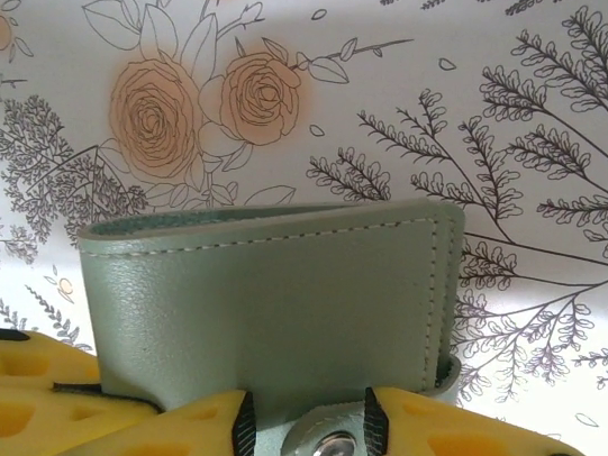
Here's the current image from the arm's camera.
**Question:** So how far away from us is the card holder @ (266, 309) in this picture?
**Answer:** Around 8.4 cm.

**Question:** Is the spot at pixel (130, 85) nearer the camera than the spot at pixel (130, 359) is? (Y/N)
**Answer:** N.

**Question:** Work out how far the spot at pixel (5, 357) is from the camera's viewpoint.
**Answer:** Around 9.6 cm.

**Question:** Seen from the camera, which is farther off, the spot at pixel (93, 212) or the spot at pixel (274, 325)?
**Answer:** The spot at pixel (93, 212).

